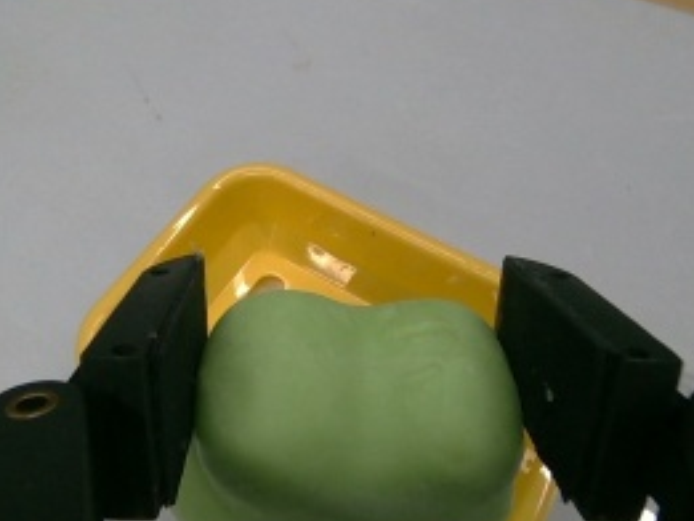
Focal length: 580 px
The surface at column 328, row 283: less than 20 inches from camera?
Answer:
Yep.
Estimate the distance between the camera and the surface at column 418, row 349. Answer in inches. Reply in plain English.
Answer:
Looks like 3.7 inches.
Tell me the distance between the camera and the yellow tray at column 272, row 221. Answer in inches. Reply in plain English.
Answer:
It's roughly 7.9 inches from the lens.
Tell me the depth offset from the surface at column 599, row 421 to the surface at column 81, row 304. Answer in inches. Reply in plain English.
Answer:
The gap is 5.1 inches.
